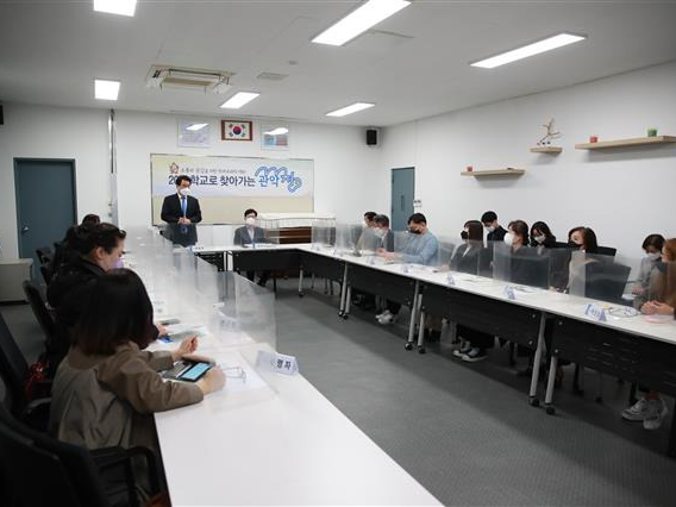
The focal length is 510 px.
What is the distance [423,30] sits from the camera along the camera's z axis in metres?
4.11

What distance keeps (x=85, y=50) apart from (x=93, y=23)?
0.87 meters

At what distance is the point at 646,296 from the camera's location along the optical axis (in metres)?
3.31

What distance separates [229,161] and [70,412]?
7.65 metres

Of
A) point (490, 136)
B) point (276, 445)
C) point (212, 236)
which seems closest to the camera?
point (276, 445)

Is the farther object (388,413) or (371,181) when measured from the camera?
(371,181)

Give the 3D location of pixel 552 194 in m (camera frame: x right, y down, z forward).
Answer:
(2.68, -0.73, 6.33)

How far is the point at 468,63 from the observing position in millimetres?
5116

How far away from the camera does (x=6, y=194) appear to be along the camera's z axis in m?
7.49

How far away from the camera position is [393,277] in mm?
5148

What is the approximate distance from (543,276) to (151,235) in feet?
14.1

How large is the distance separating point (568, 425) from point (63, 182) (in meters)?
7.74

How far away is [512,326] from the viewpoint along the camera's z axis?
376 cm

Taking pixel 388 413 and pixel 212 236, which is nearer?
pixel 388 413

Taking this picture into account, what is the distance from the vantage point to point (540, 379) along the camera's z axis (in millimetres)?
4021

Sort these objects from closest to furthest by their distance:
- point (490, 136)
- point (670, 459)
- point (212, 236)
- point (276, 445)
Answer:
point (276, 445)
point (670, 459)
point (490, 136)
point (212, 236)

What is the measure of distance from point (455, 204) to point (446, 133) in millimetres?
1160

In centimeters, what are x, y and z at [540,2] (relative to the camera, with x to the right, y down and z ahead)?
(140, -173, 351)

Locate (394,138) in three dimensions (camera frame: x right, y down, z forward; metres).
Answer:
(1.07, -2.18, 9.69)

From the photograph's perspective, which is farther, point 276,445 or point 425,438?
point 425,438

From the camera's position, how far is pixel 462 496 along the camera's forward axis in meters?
2.46

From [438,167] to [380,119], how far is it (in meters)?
1.41

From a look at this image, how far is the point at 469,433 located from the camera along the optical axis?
123 inches
